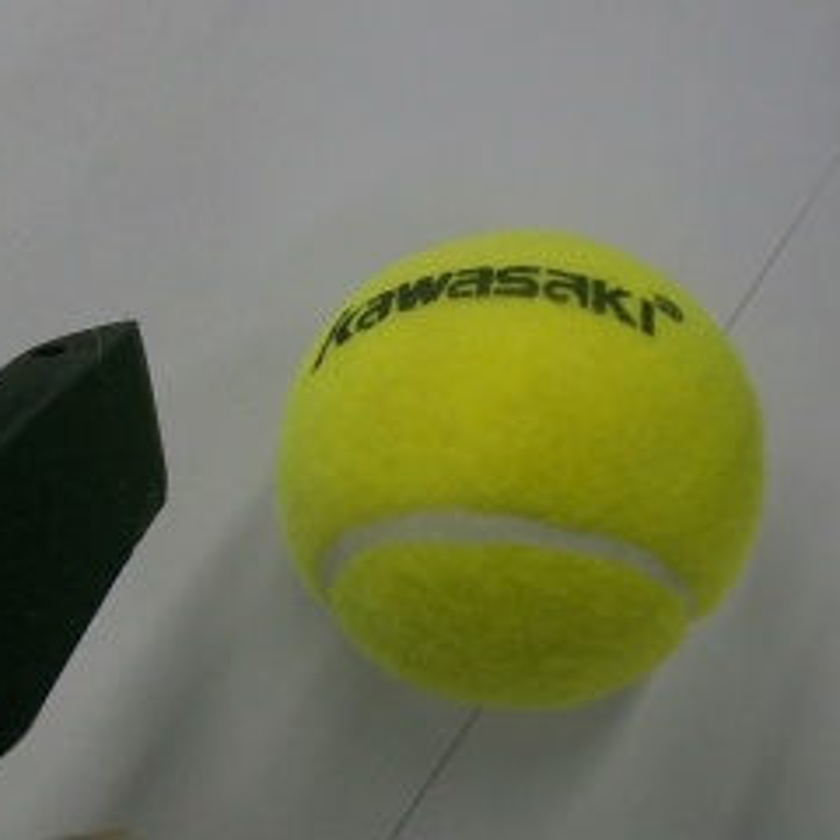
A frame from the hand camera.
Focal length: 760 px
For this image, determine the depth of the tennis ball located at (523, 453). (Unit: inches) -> Its depth is about 3.0 inches.
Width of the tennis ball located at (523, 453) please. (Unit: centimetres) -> It's about 5.9 centimetres across.
